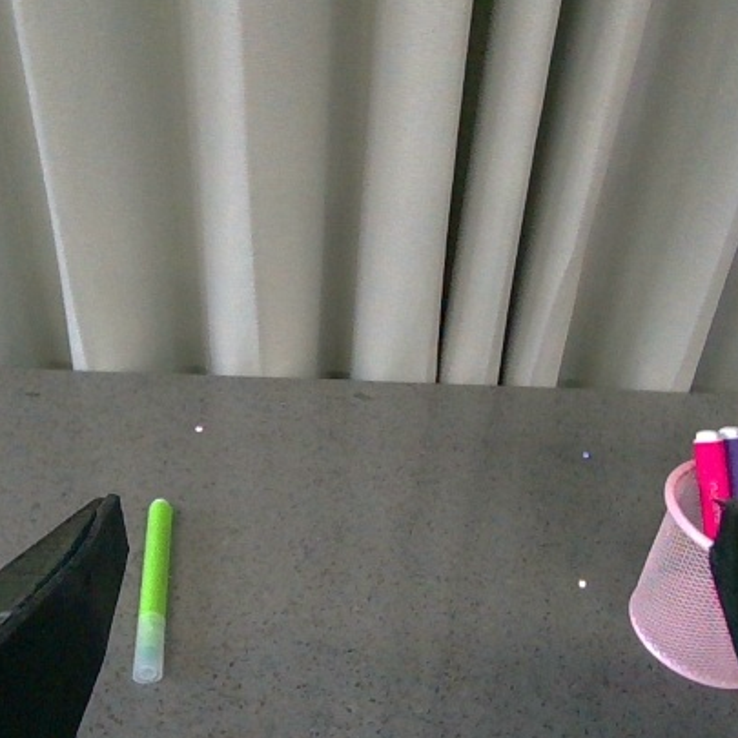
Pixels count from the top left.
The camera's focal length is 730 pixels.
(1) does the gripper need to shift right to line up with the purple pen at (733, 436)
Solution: Yes
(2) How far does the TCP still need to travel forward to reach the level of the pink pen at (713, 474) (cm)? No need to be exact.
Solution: 22 cm
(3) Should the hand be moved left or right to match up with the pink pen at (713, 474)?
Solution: Right
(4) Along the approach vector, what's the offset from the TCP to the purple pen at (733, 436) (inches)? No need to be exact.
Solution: 9 in
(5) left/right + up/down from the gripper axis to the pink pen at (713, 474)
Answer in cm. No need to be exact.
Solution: Right 18 cm; down 16 cm
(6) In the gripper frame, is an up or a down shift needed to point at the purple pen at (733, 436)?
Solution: Down
